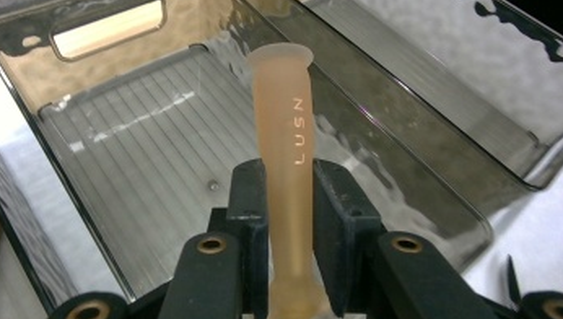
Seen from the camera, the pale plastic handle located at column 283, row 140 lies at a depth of 9 centimeters.
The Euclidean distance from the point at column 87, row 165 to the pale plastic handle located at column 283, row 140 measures 20 centimeters.
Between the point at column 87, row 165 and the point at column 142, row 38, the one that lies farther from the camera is the point at column 142, row 38.
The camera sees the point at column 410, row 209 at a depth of 21 centimeters.
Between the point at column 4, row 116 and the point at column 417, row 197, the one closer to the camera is the point at column 417, row 197.
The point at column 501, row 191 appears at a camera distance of 21 centimeters.
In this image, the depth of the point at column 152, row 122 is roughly 26 centimeters.
